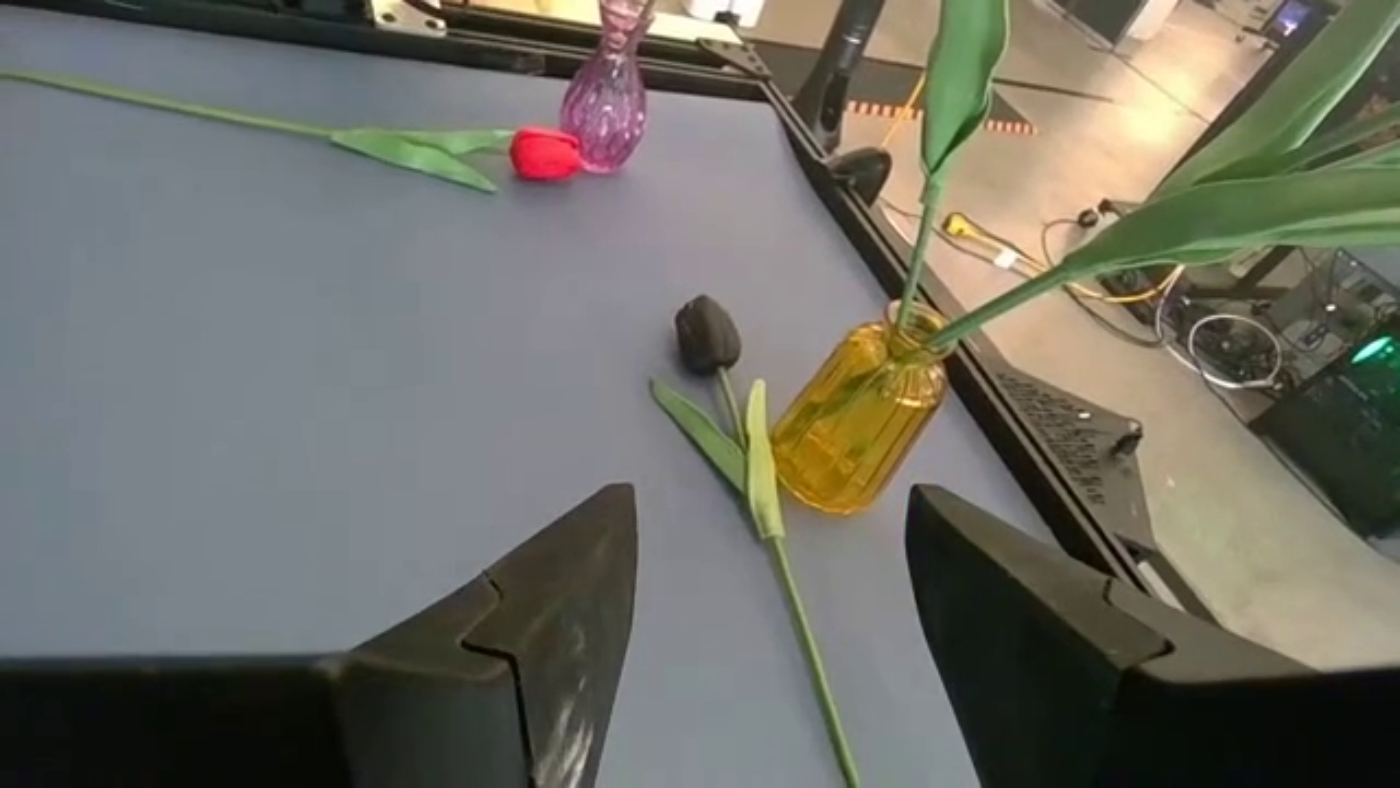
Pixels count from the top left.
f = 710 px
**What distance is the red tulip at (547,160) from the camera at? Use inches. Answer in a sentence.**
The red tulip at (547,160) is at a depth of 19.0 in.

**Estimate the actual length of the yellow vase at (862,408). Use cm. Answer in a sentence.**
Taking its longest dimension, the yellow vase at (862,408) measures about 11.8 cm.

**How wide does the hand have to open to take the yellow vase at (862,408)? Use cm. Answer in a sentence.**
A grasp on the yellow vase at (862,408) requires a jaw opening of about 5.6 cm.

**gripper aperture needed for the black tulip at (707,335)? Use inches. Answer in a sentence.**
A grasp on the black tulip at (707,335) requires a jaw opening of about 1.3 in.

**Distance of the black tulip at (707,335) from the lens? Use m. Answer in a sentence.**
The range from the camera to the black tulip at (707,335) is 0.398 m.

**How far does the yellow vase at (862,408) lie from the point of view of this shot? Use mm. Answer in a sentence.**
From where the picture was taken, the yellow vase at (862,408) is about 341 mm away.

